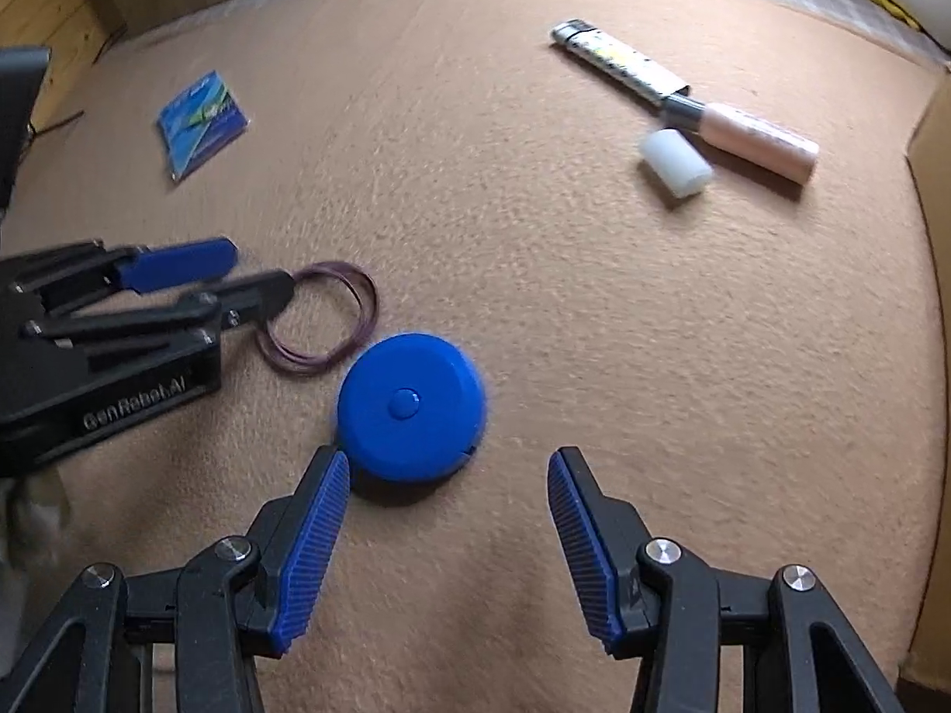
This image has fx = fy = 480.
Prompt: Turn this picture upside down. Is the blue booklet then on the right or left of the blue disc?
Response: right

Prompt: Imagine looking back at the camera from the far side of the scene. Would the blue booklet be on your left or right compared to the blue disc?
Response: right

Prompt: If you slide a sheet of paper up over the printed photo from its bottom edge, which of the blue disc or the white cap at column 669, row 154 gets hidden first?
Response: the blue disc

